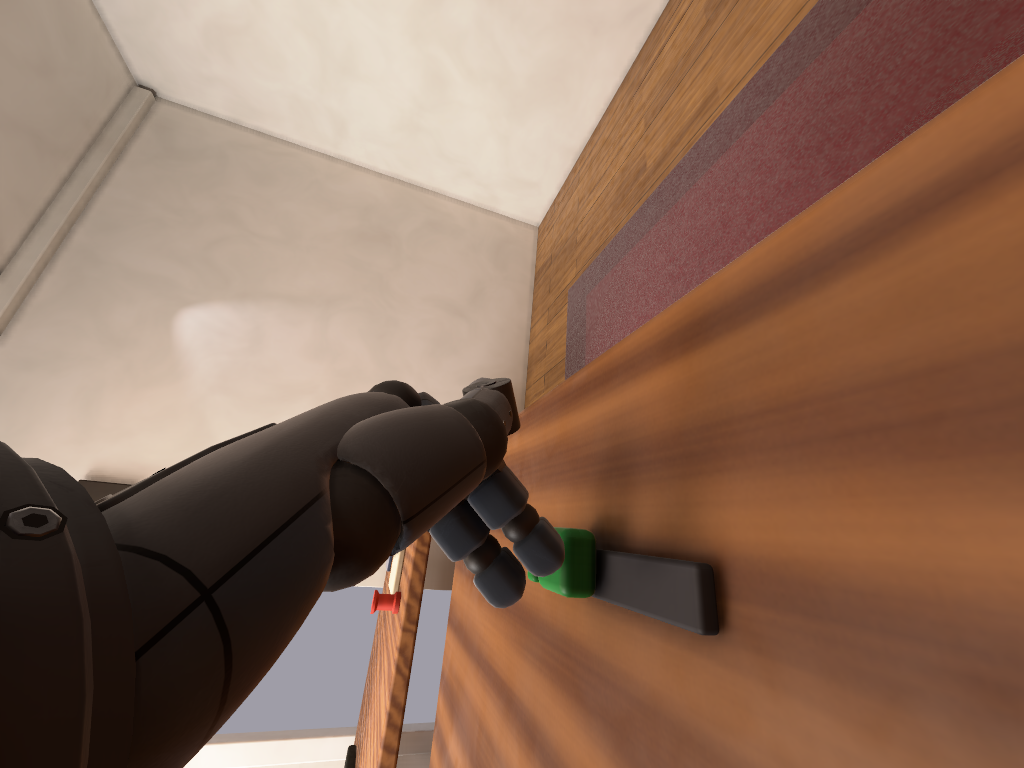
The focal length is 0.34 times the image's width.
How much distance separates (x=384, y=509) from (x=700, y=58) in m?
2.183

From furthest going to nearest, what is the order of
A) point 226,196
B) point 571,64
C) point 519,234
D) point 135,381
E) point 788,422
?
point 519,234
point 226,196
point 571,64
point 135,381
point 788,422

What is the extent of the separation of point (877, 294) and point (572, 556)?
135 mm

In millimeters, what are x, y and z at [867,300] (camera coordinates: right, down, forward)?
(90, -21, 95)

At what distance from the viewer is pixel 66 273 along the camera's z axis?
2100 millimetres

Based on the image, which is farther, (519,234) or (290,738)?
(519,234)

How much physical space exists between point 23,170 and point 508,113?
2666 mm

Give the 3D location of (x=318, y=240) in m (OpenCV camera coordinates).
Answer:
(-1.365, -1.012, 2.661)

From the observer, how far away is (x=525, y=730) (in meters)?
0.215

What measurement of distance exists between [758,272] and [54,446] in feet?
9.598

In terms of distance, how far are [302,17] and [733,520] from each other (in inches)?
124.19

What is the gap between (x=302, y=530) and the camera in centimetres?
5.4

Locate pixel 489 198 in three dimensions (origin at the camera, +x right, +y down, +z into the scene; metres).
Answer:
(-0.189, -1.554, 3.161)

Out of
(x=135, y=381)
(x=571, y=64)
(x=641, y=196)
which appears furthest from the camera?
(x=571, y=64)

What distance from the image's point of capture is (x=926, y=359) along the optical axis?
8.2cm

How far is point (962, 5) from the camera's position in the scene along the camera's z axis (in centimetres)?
72.7

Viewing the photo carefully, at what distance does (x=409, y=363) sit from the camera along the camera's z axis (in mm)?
2597

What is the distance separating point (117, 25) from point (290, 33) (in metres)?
1.049

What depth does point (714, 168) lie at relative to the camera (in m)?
1.301

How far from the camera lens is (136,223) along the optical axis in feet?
7.552

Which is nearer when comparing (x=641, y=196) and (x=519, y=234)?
(x=641, y=196)

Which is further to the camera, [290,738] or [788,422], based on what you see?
[290,738]

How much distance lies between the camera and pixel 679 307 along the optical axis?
0.162 m
